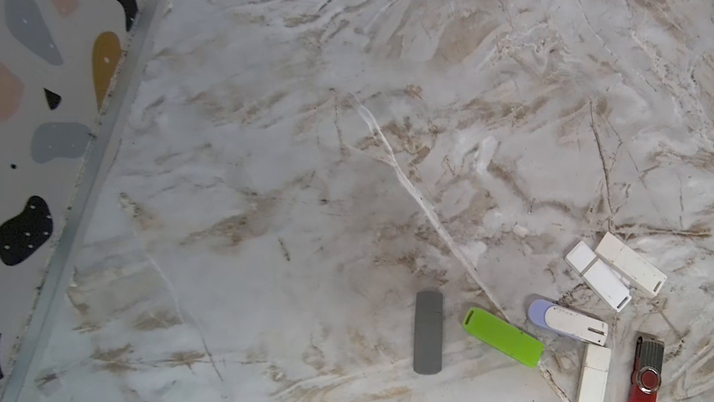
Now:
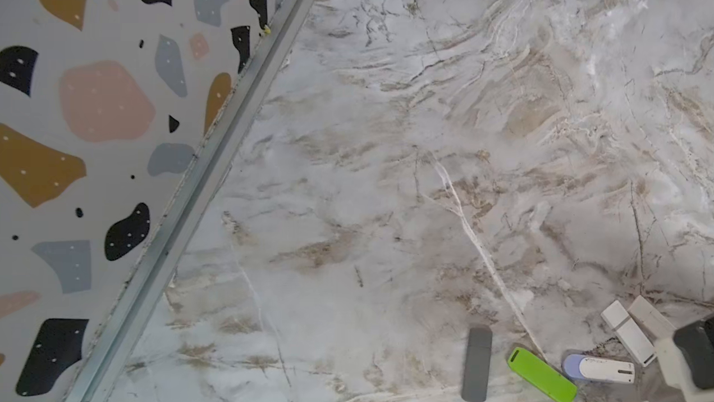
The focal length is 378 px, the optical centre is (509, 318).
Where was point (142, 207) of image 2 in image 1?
[36, 201]
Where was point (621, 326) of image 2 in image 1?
[588, 269]
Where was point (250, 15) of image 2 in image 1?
out of view
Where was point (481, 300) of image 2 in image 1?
[427, 259]
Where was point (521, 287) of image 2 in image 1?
[471, 239]
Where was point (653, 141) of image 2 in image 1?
[612, 49]
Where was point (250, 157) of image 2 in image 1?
[141, 125]
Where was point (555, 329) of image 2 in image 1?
[515, 282]
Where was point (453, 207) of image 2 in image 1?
[385, 156]
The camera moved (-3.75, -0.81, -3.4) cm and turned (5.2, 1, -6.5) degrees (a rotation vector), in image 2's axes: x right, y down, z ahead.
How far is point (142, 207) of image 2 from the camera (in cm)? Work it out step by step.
Match in image 1: (36, 201)
Lens distortion: small
With the camera's turn undone = (36, 201) rotated by (-5.2, -1, 6.5) degrees = (48, 183)
Disparity in x = 48 − 142 = -94 px
Pixels from centre = 48 − 509 = -461 px
Depth = (focal length × move right − pixels from centre × move ahead) ÷ disparity = (378 × (-3.75) − (-461) × (-3.4)) ÷ (-94) = (-1417.5 − 1567.4) ÷ (-94) = -2984.9 ÷ (-94) = 31.8 cm
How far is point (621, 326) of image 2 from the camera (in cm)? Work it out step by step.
Match in image 1: (588, 269)
Lens distortion: small
With the camera's turn undone = (588, 269) rotated by (-5.2, -1, 6.5) degrees = (584, 312)
Disparity in x = 584 − 621 = -37 px
Pixels from centre = 584 − 509 = 75 px
Depth = (focal length × move right − pixels from centre × move ahead) ÷ disparity = (378 × (-3.75) − 75 × (-3.4)) ÷ (-37) = (-1417.5 − (-255)) ÷ (-37) = -1162.5 ÷ (-37) = 31.4 cm
